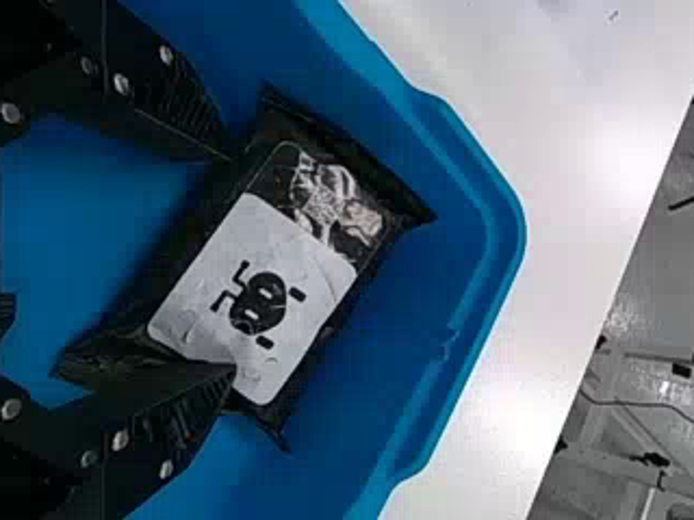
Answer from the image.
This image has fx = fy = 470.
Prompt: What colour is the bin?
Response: Bright blue

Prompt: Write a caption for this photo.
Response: A robot gripper reaches for a labelled black pouch in a blue bin.

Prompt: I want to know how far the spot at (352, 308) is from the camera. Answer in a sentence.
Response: The estimated depth of the spot at (352, 308) from the camera is 216 mm.

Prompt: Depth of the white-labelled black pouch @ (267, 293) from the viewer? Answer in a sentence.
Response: Looking through the camera, the white-labelled black pouch @ (267, 293) is about 186 mm away.

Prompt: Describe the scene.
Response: A black package with a white label and a black cartoon-like figure printed on it lies in a blue plastic bin. Two dark gripper fingers reach in from the left, close to the package. The bin sits on a white surface, with a grey area and some equipment visible at the right.

